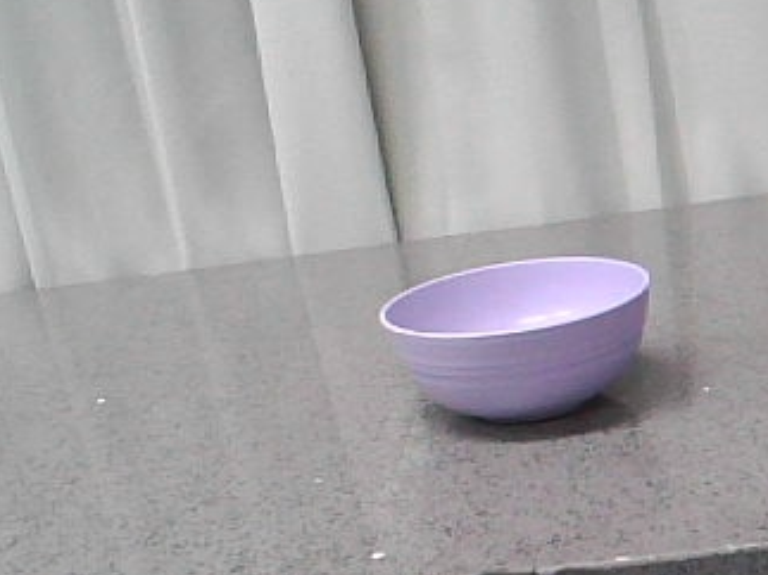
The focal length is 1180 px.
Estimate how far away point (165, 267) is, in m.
1.056
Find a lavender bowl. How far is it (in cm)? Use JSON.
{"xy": [524, 340], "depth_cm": 51.8}
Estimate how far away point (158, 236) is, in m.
1.052
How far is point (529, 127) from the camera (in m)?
1.021
